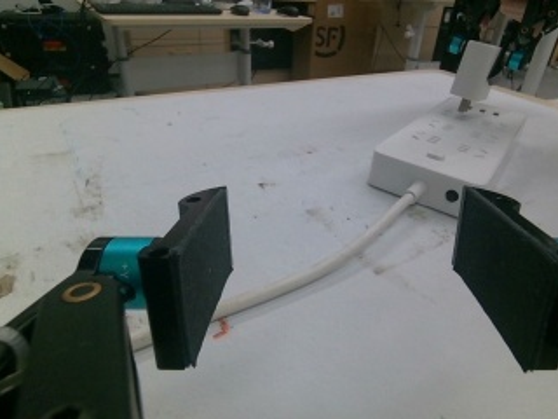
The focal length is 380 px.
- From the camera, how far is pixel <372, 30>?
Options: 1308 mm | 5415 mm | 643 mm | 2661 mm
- 2661 mm
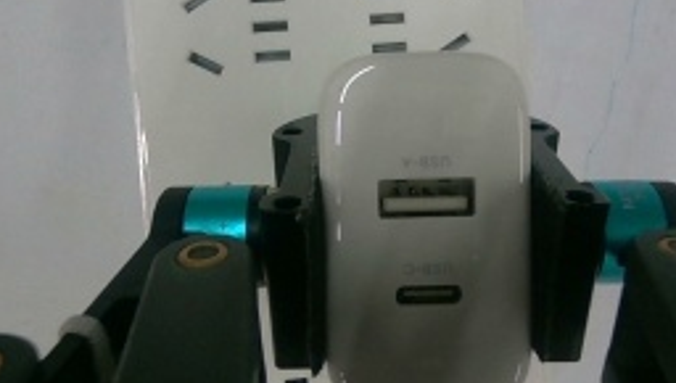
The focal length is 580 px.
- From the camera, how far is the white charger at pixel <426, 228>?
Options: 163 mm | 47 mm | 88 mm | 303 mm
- 88 mm
